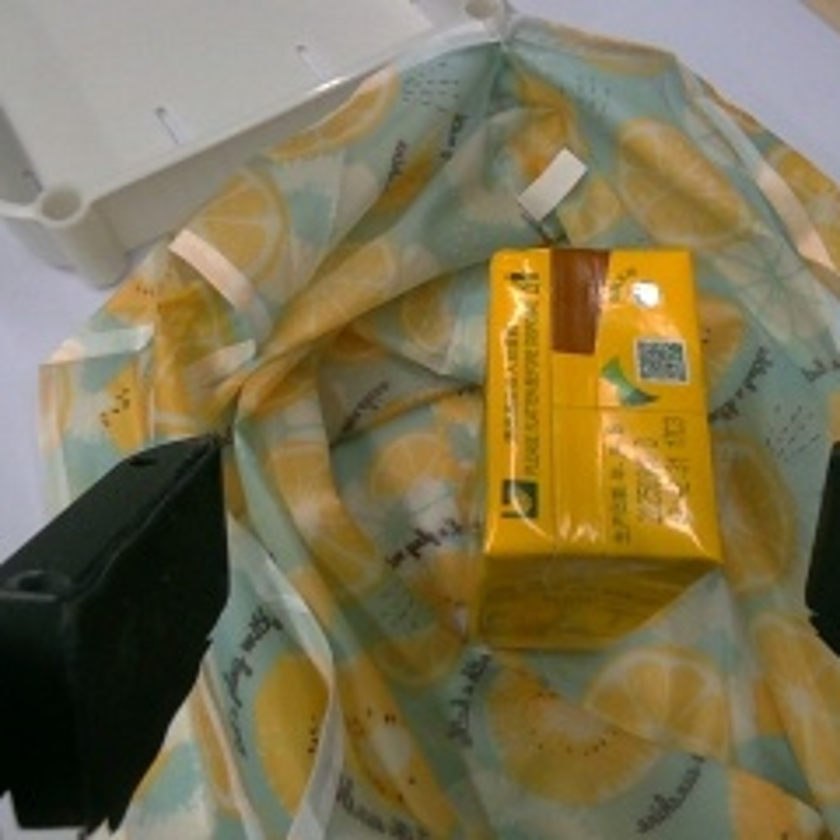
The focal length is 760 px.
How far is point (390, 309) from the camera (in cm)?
24.2
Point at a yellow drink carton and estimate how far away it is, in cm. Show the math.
Location: (600, 449)
Endpoints: (488, 448), (712, 448)
Size in the image = 712 - 488 = 224 px
Actual size ≈ 3.9 cm
Distance = focal length * actual size / size in the image = 760 * 3.9 / 224 = 13.2 cm
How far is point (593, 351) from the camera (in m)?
0.142
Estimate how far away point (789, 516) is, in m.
0.217
